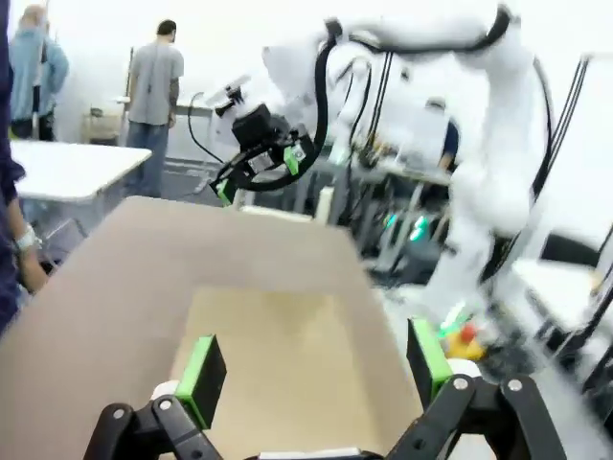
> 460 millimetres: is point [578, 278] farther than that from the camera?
yes
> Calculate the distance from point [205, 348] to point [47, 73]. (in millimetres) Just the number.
2471
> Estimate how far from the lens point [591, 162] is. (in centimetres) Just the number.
179.2
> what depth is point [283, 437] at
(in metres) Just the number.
0.262
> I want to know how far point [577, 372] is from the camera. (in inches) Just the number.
29.4
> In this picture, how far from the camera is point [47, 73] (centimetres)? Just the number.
161.6
